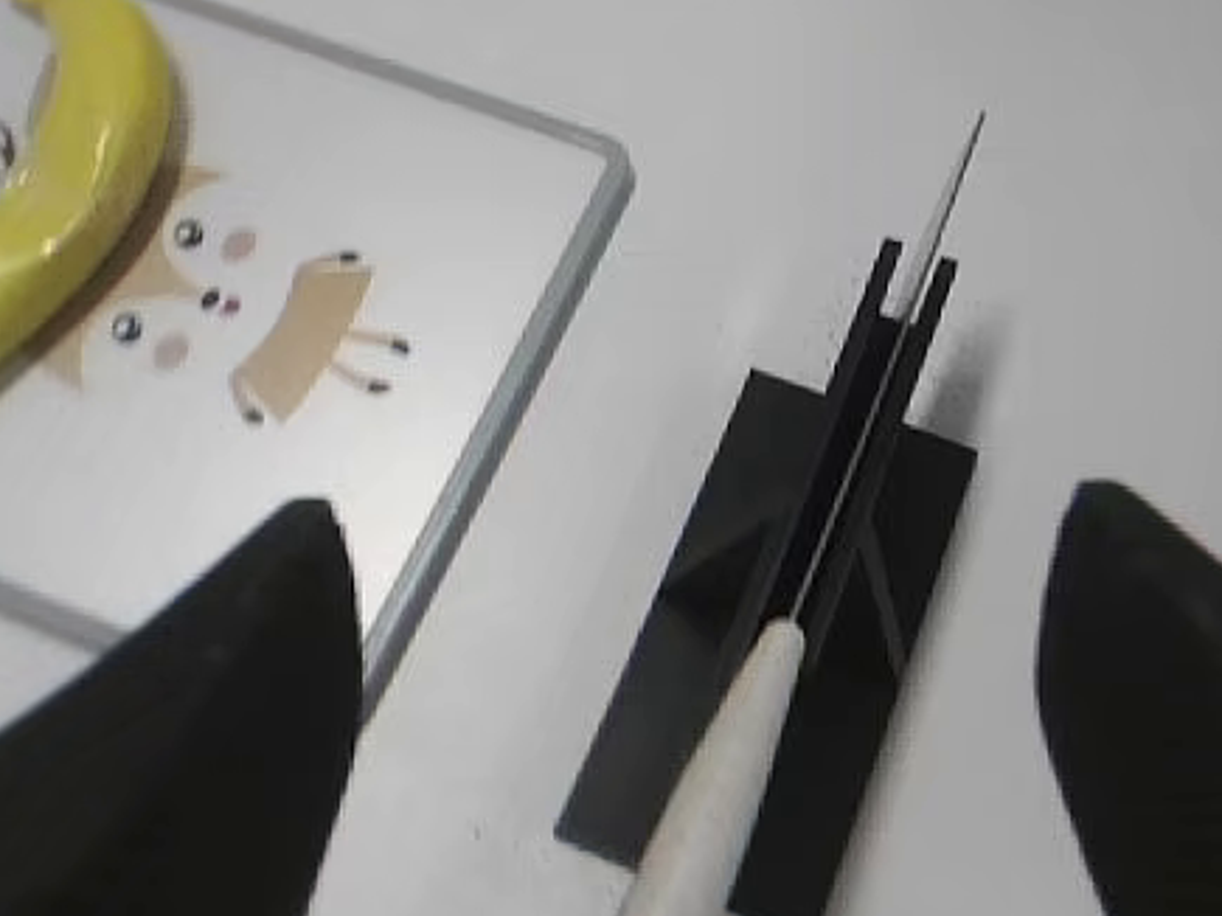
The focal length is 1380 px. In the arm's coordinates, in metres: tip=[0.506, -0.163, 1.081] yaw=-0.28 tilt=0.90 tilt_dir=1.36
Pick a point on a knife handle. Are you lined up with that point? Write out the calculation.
Knife handle: pixel (714, 821)
Where the gripper would land if lowered vertically: (780, 892)
Offset right in the image ≈ -0.010 m
Offset up in the image ≈ 0.001 m
Image right, in the arm's axes = (cos(yaw), sin(yaw)) = (cos(-0.28), sin(-0.28)) = (0.961, -0.276)
Image up, in the arm's axes = (-sin(yaw), cos(yaw)) = (0.276, 0.961)
Move = offset right * image right + offset up * image up = -0.010 * (0.961, -0.276) + 0.001 * (0.276, 0.961) = (-0.009, 0.004) m
Target = tip + move = (0.506, -0.163) + (-0.009, 0.004) = (0.497, -0.159) m
Distance to move = sqrt((-0.009)^2 + 0.004^2) = 0.010 m
Lined up (within 0.02 m)? 0.010 < 0.02, so yes
